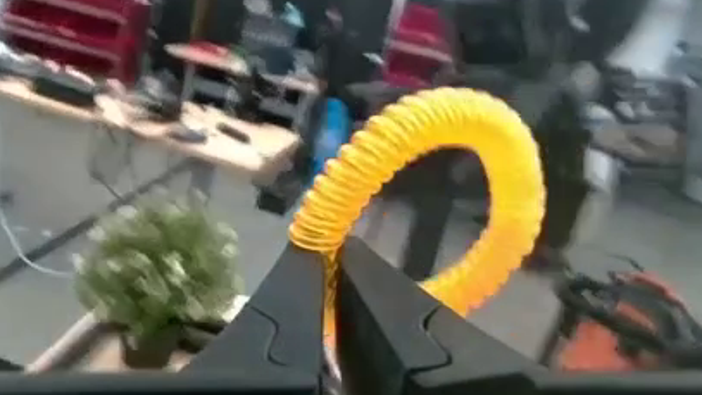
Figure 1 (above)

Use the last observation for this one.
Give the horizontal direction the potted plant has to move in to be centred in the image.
Right.
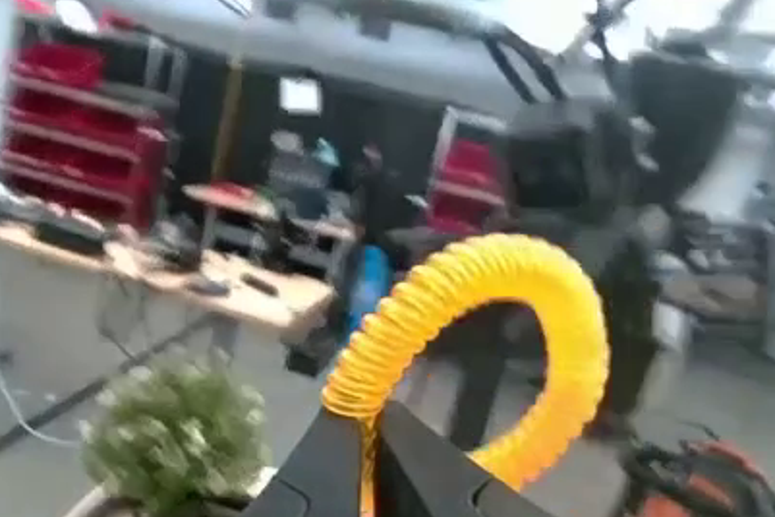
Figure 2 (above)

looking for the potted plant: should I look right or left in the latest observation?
Left.
